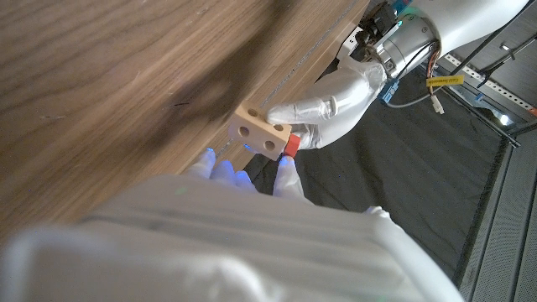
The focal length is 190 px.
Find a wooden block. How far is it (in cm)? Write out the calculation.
Position in the image: (265, 137)
Edges: (232, 119), (285, 144)
Size in pixels = √((285 - 232)² + (144 - 119)²) = 59 px
Actual size ≈ 6.5 cm
Distance from the camera = focal length · actual size / size in pixels = 190 · 6.5 / 59 = 20.9 cm
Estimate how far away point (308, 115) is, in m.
0.221
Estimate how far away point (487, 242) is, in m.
1.326
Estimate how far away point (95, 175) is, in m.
0.195
